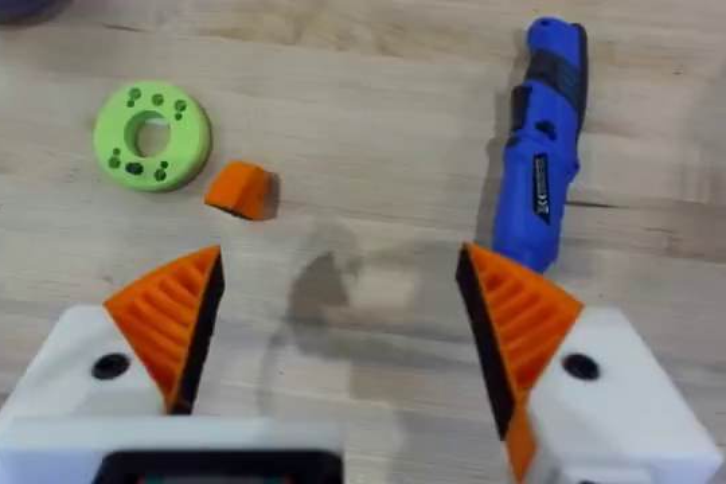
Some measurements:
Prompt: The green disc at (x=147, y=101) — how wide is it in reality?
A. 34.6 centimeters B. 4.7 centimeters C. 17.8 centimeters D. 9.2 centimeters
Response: D.

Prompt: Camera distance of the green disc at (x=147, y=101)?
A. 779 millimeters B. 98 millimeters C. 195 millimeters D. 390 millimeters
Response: D.

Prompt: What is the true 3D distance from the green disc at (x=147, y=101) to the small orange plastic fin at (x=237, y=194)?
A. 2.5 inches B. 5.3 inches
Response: B.

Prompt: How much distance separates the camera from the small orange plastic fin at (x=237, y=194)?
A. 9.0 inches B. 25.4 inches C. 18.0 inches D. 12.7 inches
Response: D.

